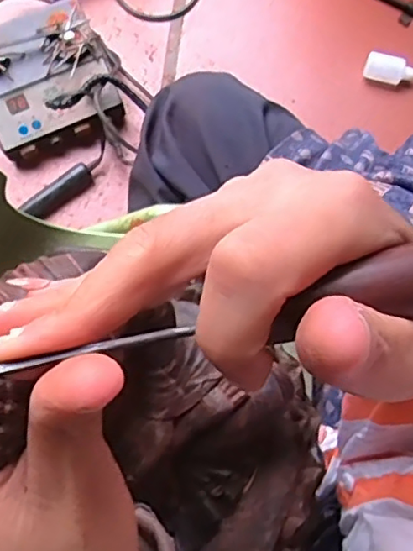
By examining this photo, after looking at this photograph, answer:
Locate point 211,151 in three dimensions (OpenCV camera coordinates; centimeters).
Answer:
(0.5, -11.7, 56.3)

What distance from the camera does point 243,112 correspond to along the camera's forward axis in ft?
1.809

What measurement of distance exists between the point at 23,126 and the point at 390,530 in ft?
2.207

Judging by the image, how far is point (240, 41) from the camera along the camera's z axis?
839 mm

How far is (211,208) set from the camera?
161mm

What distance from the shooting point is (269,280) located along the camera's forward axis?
0.132 m

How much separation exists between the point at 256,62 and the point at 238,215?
0.732 meters

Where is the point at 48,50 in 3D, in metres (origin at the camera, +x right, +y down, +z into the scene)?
(-0.207, -0.293, 0.769)

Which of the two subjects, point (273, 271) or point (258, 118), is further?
point (258, 118)

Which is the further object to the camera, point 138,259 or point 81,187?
point 81,187

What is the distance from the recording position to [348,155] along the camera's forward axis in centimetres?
56.9

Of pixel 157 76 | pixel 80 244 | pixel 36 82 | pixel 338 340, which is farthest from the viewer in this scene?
pixel 157 76

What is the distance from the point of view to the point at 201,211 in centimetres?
16.0

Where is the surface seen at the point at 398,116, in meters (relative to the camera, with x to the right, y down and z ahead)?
(0.267, -0.222, 0.835)

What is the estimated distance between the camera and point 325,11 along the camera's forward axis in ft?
2.794

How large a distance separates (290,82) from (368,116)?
0.387ft

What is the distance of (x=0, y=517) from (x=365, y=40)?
0.845 metres

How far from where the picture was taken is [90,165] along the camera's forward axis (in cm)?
81.8

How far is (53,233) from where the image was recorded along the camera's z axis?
532 millimetres

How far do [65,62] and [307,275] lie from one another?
720mm

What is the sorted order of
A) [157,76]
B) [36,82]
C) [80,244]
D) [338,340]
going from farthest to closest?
[157,76], [36,82], [80,244], [338,340]

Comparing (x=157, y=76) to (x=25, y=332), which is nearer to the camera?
(x=25, y=332)
